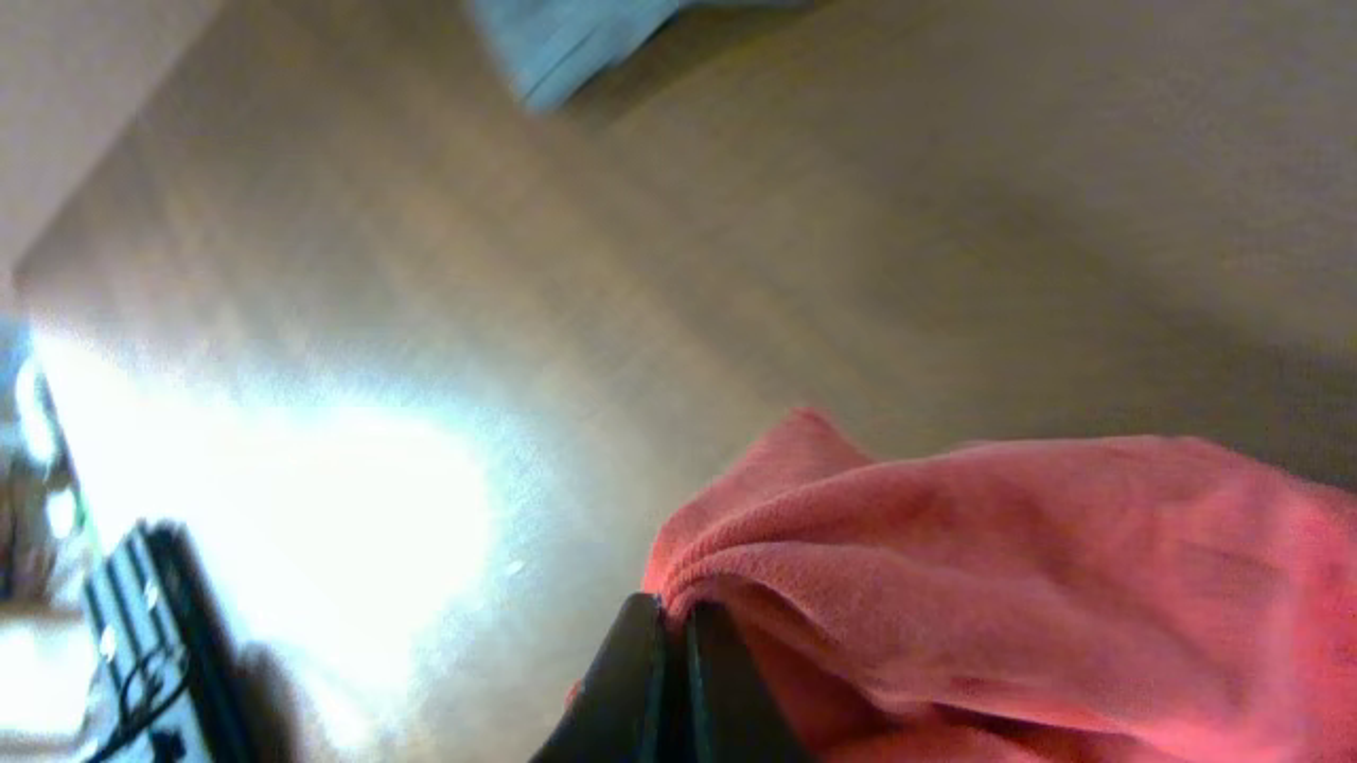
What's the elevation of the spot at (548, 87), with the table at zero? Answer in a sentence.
Its height is 1.3 inches.
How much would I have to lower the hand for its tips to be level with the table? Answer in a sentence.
The tips are 7.6 inches up.
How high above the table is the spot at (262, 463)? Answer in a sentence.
Its height is 0.0 inches.
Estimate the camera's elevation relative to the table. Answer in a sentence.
The camera is at 11.3 inches.
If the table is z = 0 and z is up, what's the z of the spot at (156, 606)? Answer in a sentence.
Its height is 0.6 inches.
